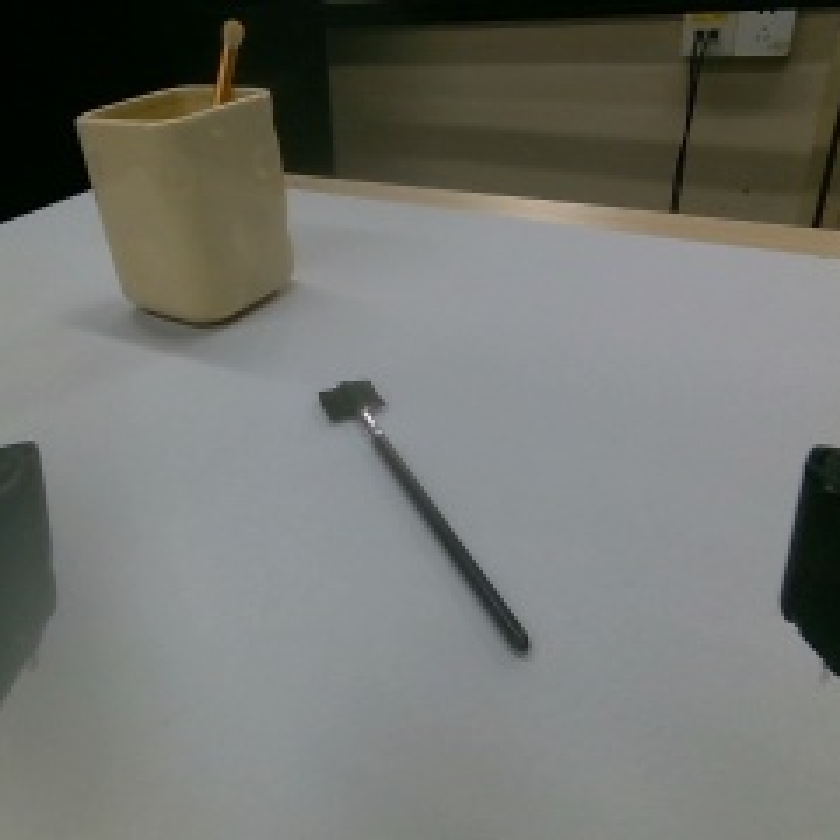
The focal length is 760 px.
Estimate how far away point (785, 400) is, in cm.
30.0
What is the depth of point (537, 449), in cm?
29.3
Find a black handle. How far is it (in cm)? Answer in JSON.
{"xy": [519, 638], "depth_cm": 21.5}
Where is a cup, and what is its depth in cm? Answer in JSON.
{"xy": [183, 166], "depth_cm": 36.6}
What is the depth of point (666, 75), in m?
1.354
